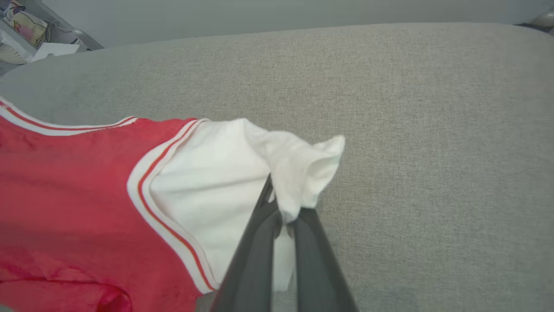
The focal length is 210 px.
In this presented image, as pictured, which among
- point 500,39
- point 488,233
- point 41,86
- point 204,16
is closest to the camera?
point 488,233

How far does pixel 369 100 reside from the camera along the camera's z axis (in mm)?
231

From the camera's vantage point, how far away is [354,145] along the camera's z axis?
0.710ft

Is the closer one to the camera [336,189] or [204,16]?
[336,189]

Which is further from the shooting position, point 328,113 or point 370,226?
point 328,113

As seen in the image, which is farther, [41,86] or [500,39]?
[41,86]

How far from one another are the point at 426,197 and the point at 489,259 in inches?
2.65

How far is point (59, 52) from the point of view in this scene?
2.374 ft

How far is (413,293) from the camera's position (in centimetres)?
17.0

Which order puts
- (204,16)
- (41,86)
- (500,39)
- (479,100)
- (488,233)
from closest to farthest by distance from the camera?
(488,233)
(479,100)
(500,39)
(41,86)
(204,16)

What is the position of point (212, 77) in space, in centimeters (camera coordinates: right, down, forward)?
(-8.6, -10.3, 28.3)

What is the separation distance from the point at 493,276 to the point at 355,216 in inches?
4.66

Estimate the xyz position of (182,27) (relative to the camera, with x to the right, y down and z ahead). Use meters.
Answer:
(-0.246, -0.334, 0.545)

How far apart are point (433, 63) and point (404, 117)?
3.26 inches

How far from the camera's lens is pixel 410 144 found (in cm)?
20.9

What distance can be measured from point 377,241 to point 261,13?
0.51 meters

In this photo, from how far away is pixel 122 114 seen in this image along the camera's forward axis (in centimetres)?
28.6

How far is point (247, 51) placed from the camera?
0.973 ft

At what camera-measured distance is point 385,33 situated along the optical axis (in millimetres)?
270

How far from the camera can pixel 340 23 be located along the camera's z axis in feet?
1.52

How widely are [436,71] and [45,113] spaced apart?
561 mm

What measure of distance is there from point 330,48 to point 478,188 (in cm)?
22.0

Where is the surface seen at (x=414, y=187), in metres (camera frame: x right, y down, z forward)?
(0.128, 0.030, 0.195)
